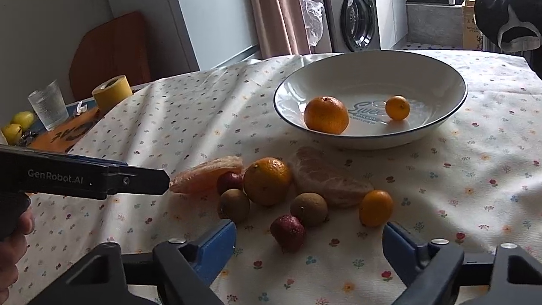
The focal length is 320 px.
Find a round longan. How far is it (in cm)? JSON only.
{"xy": [309, 208], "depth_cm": 22.4}
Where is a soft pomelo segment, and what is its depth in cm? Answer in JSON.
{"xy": [329, 177], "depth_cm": 24.5}
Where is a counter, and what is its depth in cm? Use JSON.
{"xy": [513, 167], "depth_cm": 23.7}
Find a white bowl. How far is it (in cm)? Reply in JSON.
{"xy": [449, 72], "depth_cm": 32.9}
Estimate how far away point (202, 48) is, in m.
1.035
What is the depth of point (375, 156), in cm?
28.4
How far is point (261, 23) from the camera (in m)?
1.210
